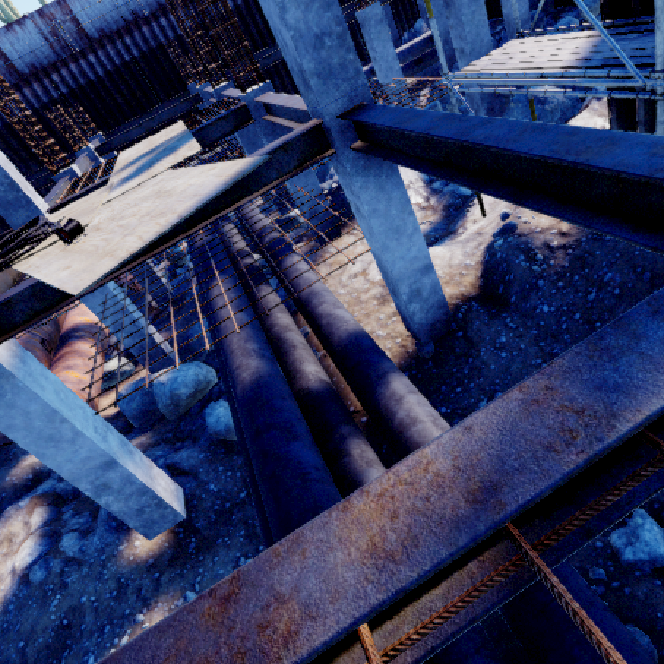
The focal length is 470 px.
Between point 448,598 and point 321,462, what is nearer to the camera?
point 448,598

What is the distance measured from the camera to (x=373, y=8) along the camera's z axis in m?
13.9

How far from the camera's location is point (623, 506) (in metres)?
1.34

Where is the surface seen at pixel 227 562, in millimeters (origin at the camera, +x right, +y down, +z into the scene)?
(-1513, 3403, 6981)

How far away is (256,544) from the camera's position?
23.5 ft

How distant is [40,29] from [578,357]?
32.3 metres

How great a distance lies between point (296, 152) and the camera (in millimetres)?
5592

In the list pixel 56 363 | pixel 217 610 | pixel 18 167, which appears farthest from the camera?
pixel 18 167

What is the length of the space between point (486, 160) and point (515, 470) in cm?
267

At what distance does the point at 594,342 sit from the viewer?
1.39 meters

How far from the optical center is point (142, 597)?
272 inches

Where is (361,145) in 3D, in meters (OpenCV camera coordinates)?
(0.36, -2.10, 5.30)

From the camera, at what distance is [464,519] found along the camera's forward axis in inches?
45.7

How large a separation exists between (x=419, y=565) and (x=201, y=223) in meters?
5.14

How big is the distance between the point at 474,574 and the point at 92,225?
6.22 metres

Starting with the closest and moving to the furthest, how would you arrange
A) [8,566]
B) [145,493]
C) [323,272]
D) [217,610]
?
[217,610] → [145,493] → [8,566] → [323,272]

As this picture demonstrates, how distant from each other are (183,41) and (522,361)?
87.2 ft

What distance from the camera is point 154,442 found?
32.2ft

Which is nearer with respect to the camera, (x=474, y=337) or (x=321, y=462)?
(x=321, y=462)

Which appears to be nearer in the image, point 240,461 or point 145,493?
point 145,493

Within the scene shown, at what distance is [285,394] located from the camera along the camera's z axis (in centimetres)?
552

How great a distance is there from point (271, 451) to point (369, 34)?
14.1 meters

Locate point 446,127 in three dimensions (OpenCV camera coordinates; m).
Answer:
(0.87, -1.52, 3.45)
